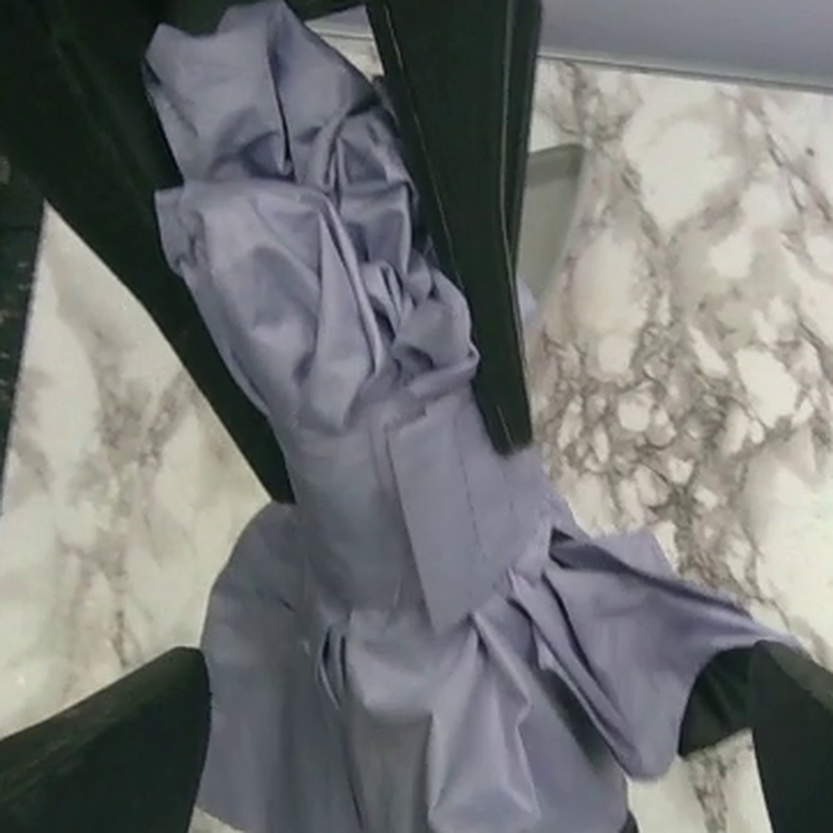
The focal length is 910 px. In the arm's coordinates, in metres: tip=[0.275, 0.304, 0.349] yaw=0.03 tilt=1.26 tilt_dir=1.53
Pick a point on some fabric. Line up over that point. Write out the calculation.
Fabric: pixel (449, 670)
Going straight down, the gripper lands at: (482, 667)
Offset right in the image ≈ -0.007 m
Offset up in the image ≈ -0.005 m
Image right, in the arm's axes = (cos(yaw), sin(yaw)) = (cos(0.03), sin(0.03)) = (1.000, 0.030)
Image up, in the arm's axes = (-sin(yaw), cos(yaw)) = (-0.030, 1.000)
Move = offset right × image right + offset up × image up = -0.007 × (1.000, 0.030) + (-0.005) × (-0.030, 1.000) = (-0.007, -0.005) m
New position = tip + move = (0.275, 0.304) + (-0.007, -0.005) = (0.268, 0.299) m
Distance to move = √((-0.007)² + (-0.005)²) = 0.009 m
Already lined up (within 0.02 m)? 0.009 < 0.02, so yes
